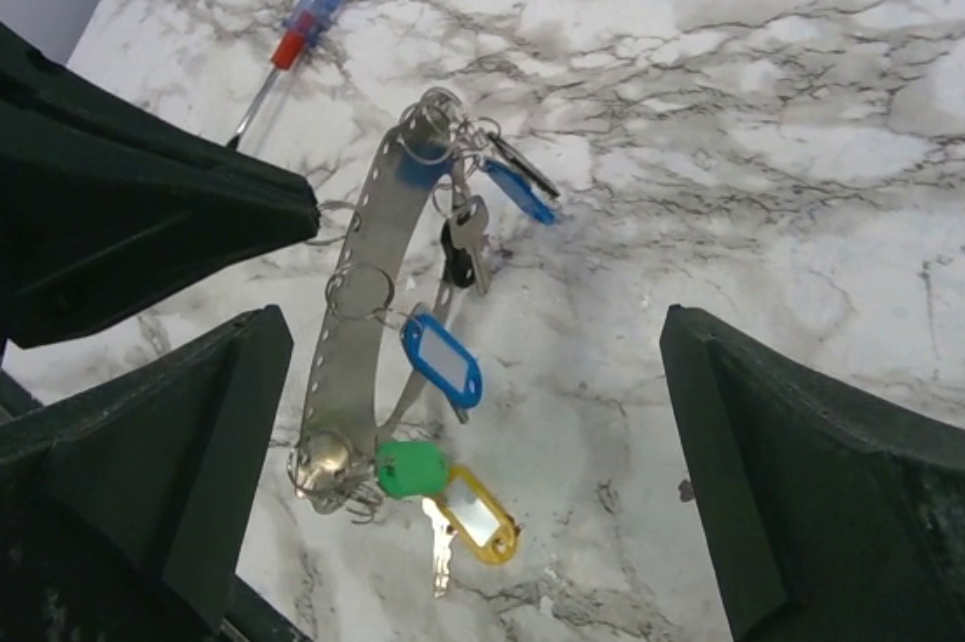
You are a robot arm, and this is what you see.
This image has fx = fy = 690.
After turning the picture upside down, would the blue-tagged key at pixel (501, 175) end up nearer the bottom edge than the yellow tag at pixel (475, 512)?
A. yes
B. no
A
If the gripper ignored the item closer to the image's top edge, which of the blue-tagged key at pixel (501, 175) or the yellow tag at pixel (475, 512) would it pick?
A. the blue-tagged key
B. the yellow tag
B
